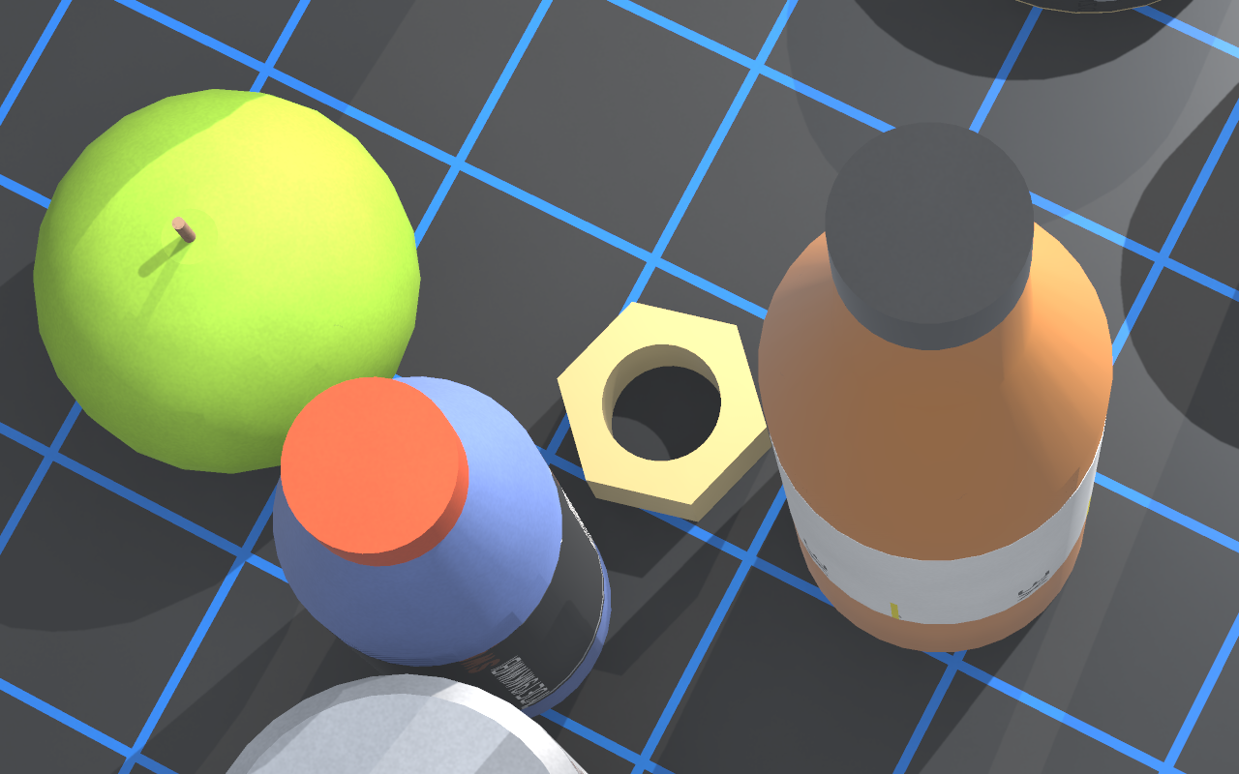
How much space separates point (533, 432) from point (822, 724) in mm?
87

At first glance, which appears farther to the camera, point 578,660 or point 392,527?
point 578,660

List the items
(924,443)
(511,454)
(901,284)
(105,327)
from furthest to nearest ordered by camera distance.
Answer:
(105,327) > (511,454) > (924,443) > (901,284)

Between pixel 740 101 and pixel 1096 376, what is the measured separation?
18.6 cm

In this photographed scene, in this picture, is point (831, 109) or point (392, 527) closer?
point (392, 527)

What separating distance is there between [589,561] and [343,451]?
11.5cm

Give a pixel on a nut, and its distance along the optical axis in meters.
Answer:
(637, 354), 0.724 meters

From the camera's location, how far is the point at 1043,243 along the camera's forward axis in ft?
1.914

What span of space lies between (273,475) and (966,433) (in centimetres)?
22.4

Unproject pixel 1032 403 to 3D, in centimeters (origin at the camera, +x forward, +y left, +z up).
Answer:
(56.3, -6.6, -0.3)

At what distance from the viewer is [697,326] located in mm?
720

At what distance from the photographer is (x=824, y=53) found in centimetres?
75.1

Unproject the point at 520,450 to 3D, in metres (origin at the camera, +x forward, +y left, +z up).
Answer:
(0.623, 0.018, -0.011)

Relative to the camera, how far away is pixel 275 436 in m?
0.696

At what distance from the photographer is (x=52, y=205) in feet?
2.309

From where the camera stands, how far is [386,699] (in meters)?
0.619

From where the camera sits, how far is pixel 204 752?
732 mm

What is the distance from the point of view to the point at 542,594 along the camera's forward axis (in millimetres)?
638
